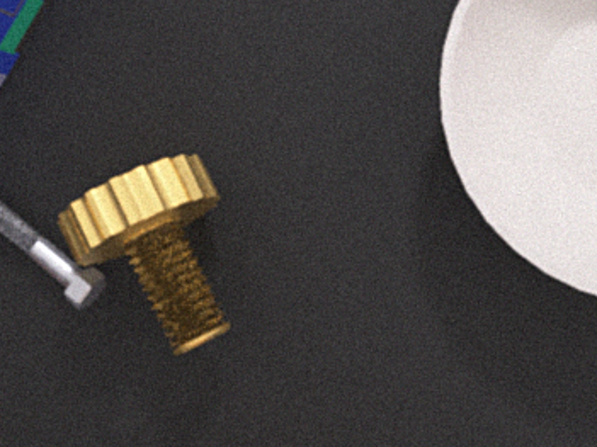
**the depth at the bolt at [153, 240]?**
27.4 cm

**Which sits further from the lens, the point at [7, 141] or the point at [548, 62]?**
the point at [7, 141]

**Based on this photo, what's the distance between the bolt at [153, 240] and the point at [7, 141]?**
8.2 cm

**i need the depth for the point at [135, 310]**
30.9 cm

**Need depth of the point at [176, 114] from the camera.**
30.5 cm

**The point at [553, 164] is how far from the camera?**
27.1 cm

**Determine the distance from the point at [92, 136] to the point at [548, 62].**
15.9 cm

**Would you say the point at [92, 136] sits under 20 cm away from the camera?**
no

